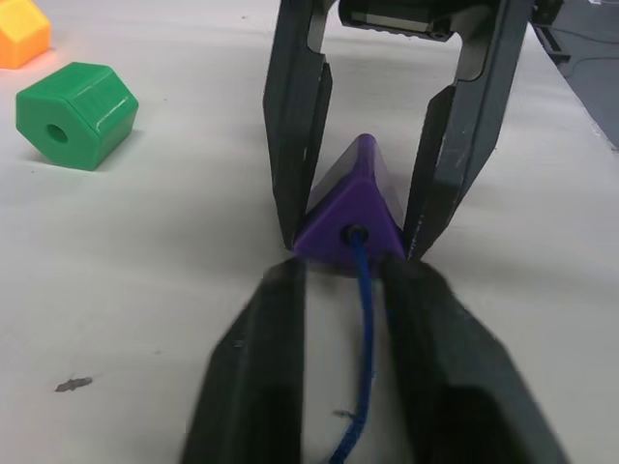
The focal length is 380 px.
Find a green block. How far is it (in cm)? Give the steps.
Position in the image: (75, 115)
Edge pixels: (37, 149), (115, 72)
Size in the image = √((115 - 37)² + (149 - 72)²) = 110 px
Physical size ≈ 4.0 cm
Distance = focal length × physical size / size in the image = 380 × 4.0 / 110 = 13.8 cm
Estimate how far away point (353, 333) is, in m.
0.10
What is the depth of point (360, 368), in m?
0.09
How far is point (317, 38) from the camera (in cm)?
10.6
